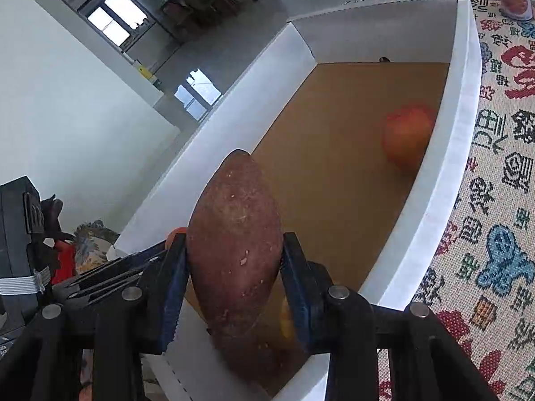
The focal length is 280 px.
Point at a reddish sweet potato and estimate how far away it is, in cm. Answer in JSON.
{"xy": [235, 226], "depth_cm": 10.0}
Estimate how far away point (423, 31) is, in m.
0.260
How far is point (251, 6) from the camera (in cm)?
347.4
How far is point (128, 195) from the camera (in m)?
2.081
